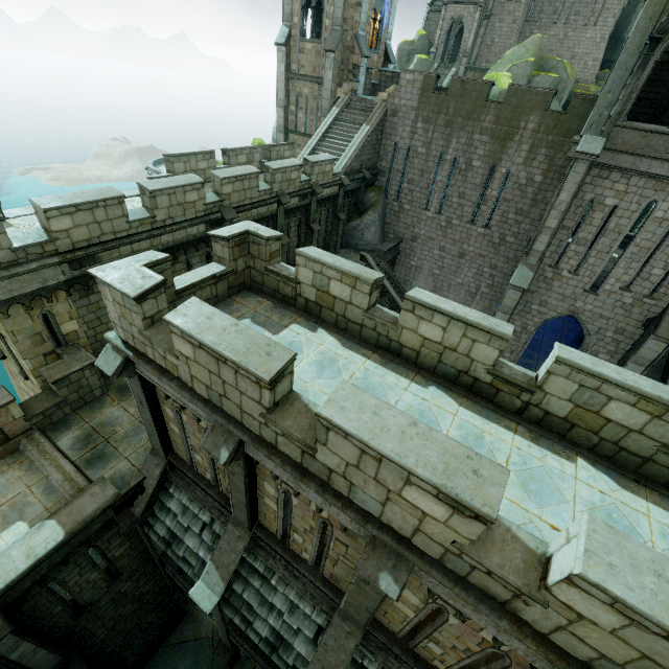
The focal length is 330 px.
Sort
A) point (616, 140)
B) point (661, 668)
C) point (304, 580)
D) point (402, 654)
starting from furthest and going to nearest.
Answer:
point (616, 140) > point (304, 580) > point (402, 654) > point (661, 668)

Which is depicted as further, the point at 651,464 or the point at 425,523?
the point at 651,464

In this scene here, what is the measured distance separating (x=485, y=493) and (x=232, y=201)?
13930 millimetres

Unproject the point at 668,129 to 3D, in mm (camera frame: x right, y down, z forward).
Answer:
(13354, -8213, 13375)

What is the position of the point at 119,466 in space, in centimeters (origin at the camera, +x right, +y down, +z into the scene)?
(-618, 380, 962)

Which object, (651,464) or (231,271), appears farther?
(231,271)

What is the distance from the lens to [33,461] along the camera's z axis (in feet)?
31.2

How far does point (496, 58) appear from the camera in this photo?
42.0m

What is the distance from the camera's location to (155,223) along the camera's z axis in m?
11.5

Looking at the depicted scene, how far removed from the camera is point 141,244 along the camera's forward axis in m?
11.4

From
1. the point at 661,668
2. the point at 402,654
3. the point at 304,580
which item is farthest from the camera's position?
the point at 304,580

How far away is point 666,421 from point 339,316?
6.02 metres

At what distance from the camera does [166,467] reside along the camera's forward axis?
9719mm

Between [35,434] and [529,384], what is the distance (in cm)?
1324

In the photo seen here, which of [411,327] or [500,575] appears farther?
[411,327]

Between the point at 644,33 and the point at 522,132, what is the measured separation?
219 inches

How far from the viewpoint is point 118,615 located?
11.5 metres

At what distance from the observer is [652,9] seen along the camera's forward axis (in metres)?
13.3

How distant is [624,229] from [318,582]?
19.1 m

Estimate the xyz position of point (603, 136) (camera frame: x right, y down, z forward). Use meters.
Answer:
(11.52, -8.48, 14.31)

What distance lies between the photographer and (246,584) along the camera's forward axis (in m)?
8.66

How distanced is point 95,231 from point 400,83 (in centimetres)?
1982

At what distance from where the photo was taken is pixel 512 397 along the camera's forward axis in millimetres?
6457
